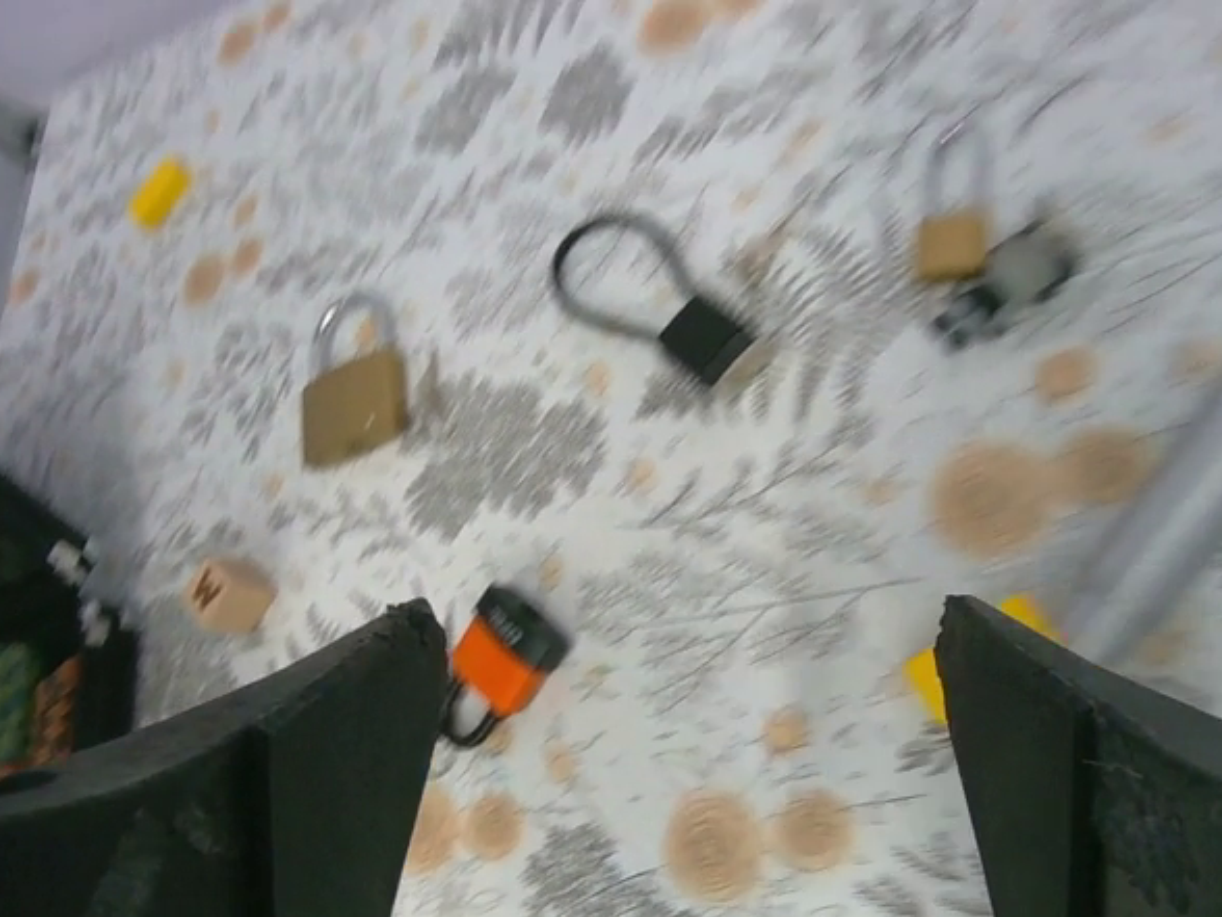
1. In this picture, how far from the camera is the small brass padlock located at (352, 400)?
48.3 centimeters from the camera.
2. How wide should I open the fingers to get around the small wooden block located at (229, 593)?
It's about 4.1 centimeters across.
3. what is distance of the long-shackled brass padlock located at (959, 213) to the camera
I'd estimate 36.6 centimeters.
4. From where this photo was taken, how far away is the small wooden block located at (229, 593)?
Approximately 47.0 centimeters.
